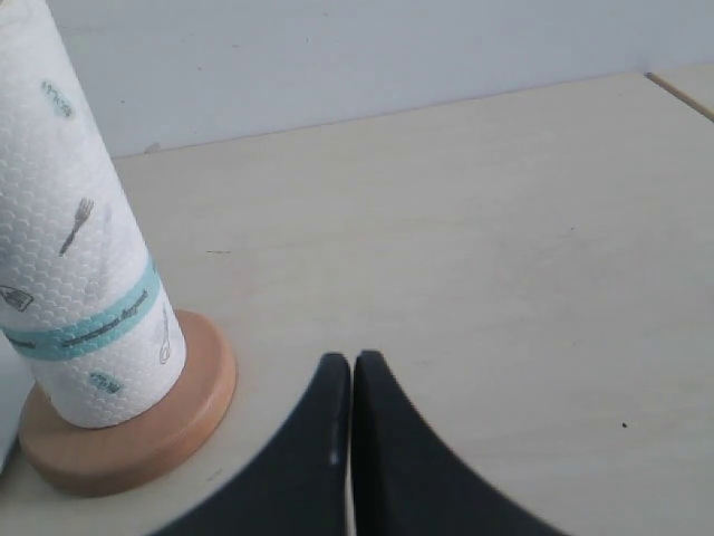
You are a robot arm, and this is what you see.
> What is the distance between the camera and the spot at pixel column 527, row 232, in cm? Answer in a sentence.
The distance from the camera to the spot at pixel column 527, row 232 is 43.1 cm.
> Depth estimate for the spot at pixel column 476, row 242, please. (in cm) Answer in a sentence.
Relative to the camera, the spot at pixel column 476, row 242 sits at a depth of 43.0 cm.
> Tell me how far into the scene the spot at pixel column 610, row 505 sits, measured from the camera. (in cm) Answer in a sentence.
The distance from the camera to the spot at pixel column 610, row 505 is 25.3 cm.
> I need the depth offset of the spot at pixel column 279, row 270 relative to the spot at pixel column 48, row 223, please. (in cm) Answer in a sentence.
The depth gap between the spot at pixel column 48, row 223 and the farther spot at pixel column 279, row 270 is 21.0 cm.
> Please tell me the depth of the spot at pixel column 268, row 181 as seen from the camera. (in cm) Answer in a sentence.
In camera coordinates, the spot at pixel column 268, row 181 has a depth of 57.4 cm.
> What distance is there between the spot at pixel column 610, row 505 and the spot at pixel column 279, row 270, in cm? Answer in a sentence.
A string stretched from the spot at pixel column 610, row 505 to the spot at pixel column 279, row 270 would measure 27.6 cm.
